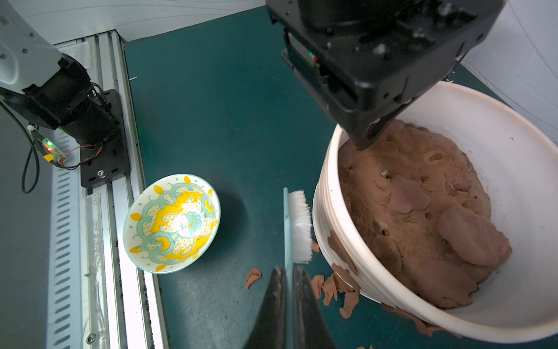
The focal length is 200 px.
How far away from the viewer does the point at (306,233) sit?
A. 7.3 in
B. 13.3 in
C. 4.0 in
C. 4.0 in
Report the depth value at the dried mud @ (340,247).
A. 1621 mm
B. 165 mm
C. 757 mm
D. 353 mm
B. 165 mm
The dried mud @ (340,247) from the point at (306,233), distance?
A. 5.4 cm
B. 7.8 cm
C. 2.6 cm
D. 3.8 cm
B. 7.8 cm
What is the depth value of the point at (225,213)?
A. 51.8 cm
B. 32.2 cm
B. 32.2 cm
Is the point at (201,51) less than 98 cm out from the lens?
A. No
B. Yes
B. Yes
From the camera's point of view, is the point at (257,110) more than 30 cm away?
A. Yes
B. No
A. Yes
